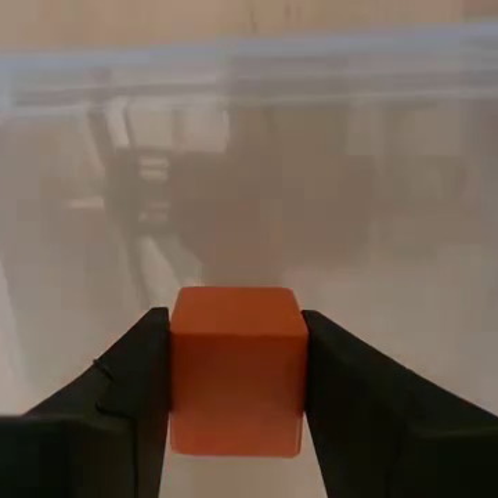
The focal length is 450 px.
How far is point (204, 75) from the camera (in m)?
0.12
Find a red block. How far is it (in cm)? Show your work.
Position in the image: (234, 367)
Edge pixels: (239, 288), (239, 455)
Size in pixels = 455 - 288 = 167 px
True size ~ 3.7 cm
Depth = focal length * true size / size in pixels = 450 * 3.7 / 167 = 10.0 cm
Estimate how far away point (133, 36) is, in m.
0.12
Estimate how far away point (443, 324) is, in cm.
13.6
